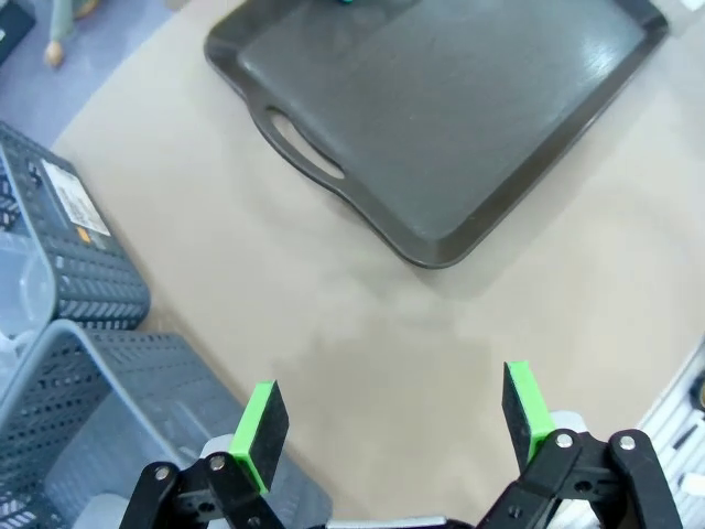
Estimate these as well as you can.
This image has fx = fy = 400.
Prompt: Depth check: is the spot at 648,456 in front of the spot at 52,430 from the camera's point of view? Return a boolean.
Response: True

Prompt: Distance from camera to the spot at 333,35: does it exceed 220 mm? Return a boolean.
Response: True

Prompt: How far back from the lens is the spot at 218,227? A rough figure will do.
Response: 307 mm.

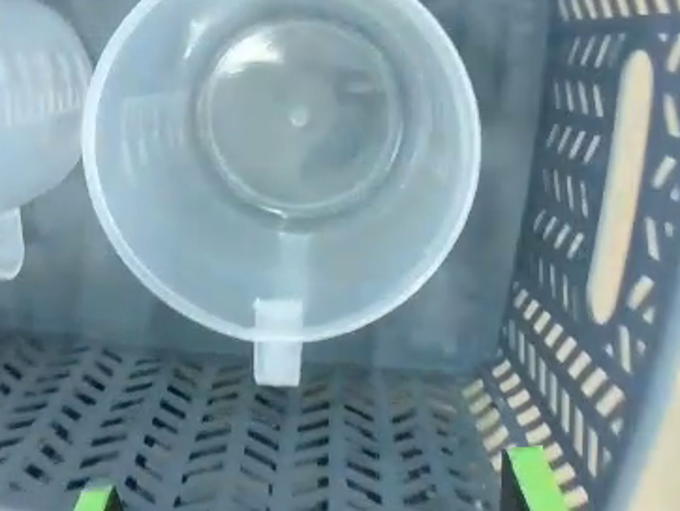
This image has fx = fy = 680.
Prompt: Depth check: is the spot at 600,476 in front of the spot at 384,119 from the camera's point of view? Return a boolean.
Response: True

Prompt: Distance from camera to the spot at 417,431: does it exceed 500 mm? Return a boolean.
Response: False

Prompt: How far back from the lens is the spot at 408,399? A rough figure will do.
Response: 272 mm.

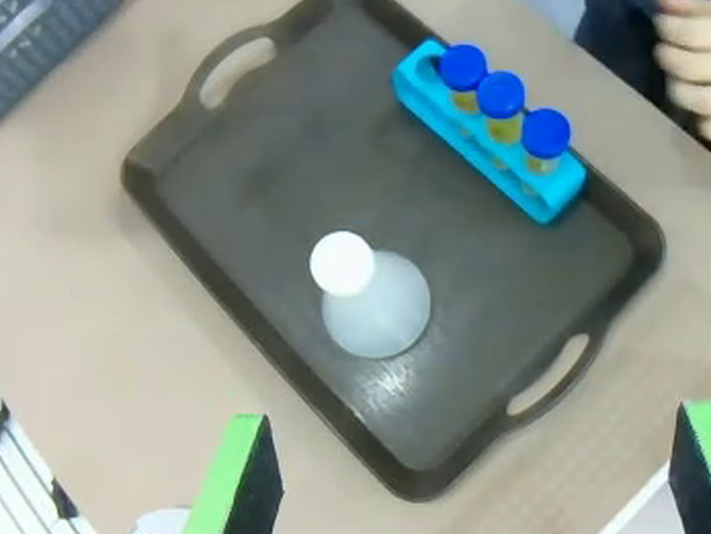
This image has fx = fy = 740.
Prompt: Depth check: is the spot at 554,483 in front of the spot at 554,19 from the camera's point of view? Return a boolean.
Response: True

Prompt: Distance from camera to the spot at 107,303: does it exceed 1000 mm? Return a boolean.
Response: False

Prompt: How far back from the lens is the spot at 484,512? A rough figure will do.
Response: 536 mm.

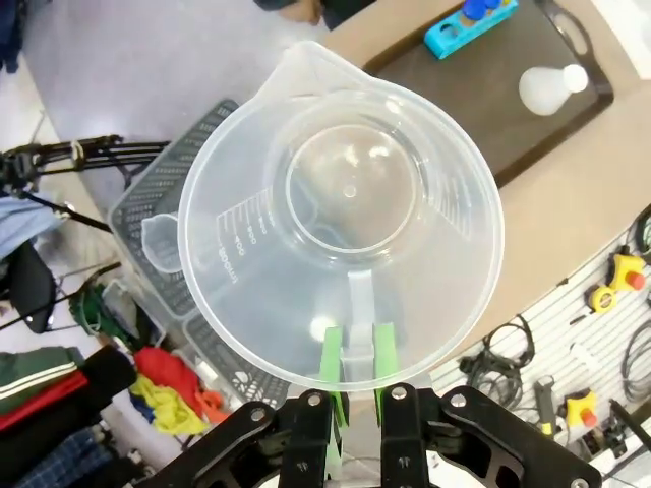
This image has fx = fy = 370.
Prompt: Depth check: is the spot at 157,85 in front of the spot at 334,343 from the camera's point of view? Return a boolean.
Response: False

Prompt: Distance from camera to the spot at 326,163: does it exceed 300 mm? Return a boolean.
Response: False

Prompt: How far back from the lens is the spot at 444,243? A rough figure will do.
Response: 146 mm.

